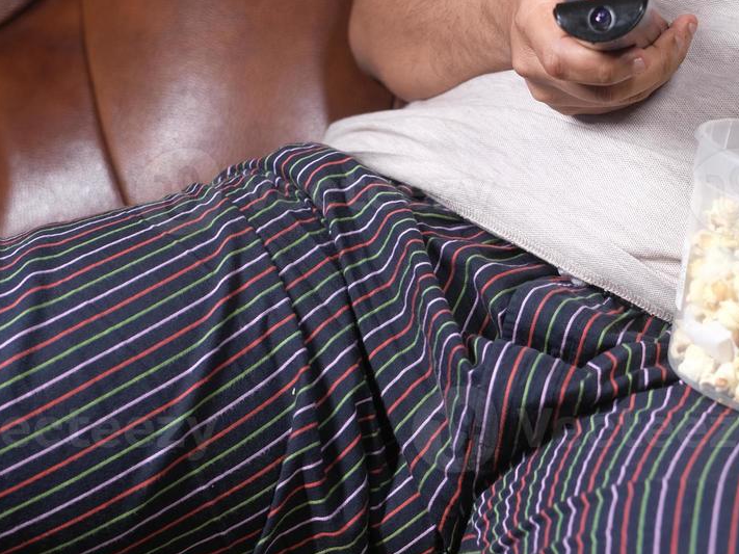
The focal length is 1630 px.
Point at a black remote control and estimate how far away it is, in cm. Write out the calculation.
Location: (611, 21)
Edges: (553, 17), (665, 23)
Size in pixels = sqrt((665 - 553)^2 + (23 - 17)^2) = 112 px
Physical size: about 6.3 cm
Depth = focal length * physical size / size in pixels = 1630 * 6.3 / 112 = 91.7 cm
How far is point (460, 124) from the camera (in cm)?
110.1
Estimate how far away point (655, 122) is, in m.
1.033
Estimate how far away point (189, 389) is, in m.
0.957
